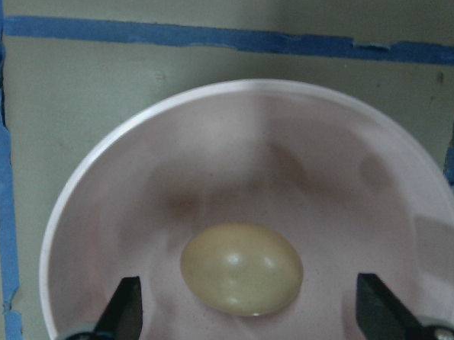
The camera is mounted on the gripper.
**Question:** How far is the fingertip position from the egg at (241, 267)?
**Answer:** 1.3cm

